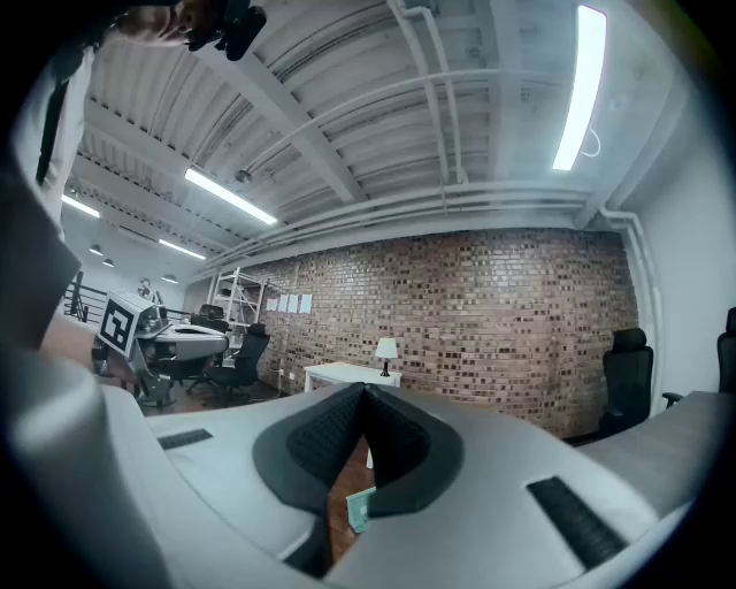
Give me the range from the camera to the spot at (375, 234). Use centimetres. 222.5
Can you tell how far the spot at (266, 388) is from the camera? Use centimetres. 231.7
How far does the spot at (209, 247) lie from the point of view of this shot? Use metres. 3.865
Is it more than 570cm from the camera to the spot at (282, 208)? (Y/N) N
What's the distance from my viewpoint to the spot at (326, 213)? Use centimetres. 199.3
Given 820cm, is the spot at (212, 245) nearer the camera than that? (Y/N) Y
